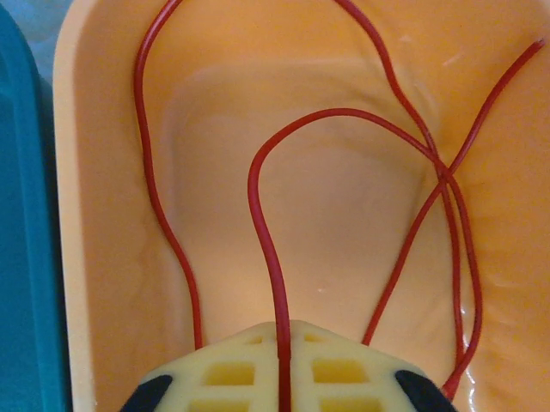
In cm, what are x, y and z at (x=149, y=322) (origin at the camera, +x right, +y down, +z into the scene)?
(-4.8, 4.4, 12.6)

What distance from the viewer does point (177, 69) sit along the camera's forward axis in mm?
139

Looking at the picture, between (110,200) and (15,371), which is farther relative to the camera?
(15,371)

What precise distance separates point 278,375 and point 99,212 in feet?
0.223

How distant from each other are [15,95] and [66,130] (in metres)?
0.016

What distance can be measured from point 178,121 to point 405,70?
0.362 feet

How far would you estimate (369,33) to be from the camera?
143 millimetres

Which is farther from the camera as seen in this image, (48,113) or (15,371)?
(15,371)

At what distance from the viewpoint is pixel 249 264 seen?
15.1cm

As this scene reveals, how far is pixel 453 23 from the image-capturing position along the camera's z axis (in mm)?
131

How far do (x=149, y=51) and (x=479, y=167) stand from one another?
0.143m

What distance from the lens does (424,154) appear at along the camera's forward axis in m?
0.165

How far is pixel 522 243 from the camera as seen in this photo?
131 mm

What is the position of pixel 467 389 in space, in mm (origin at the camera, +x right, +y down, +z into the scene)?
(90, 87, 157)

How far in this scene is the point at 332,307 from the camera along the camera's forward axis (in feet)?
0.508

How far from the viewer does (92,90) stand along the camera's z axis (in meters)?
0.098

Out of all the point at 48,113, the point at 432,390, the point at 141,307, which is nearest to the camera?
the point at 432,390
